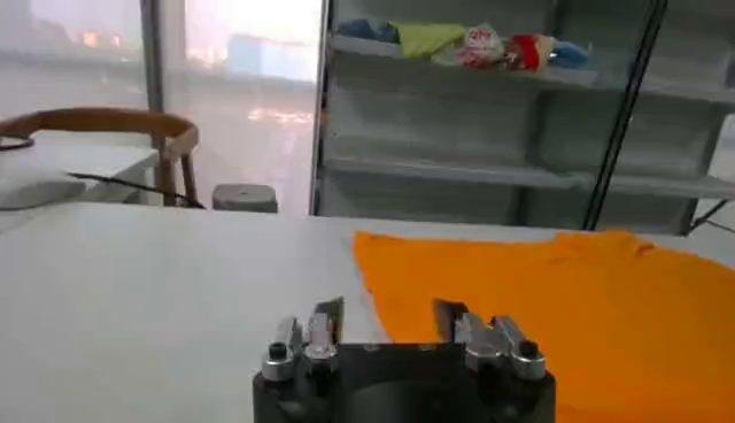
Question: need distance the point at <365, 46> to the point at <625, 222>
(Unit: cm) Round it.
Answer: roughly 138 centimeters

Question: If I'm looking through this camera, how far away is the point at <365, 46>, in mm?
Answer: roughly 1136 millimeters

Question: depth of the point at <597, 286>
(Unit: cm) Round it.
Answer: roughly 44 centimeters

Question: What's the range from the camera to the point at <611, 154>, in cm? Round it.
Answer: roughly 124 centimeters

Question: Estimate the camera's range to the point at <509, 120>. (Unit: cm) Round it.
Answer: roughly 163 centimeters

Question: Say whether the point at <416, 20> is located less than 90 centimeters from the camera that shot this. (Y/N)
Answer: N

